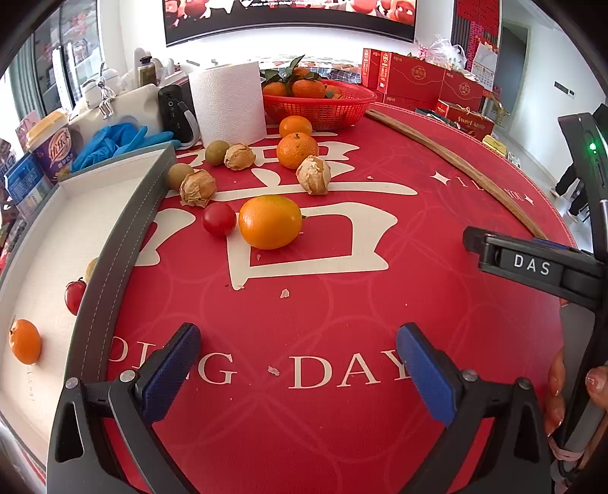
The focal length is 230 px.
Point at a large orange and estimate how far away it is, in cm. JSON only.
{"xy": [269, 220], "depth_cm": 12.6}
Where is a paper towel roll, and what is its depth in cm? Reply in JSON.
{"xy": [227, 93], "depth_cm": 18.5}
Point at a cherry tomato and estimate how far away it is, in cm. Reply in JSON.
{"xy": [218, 217], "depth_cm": 14.3}
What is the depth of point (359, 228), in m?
0.159
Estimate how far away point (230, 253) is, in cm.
14.6
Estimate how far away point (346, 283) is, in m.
0.132
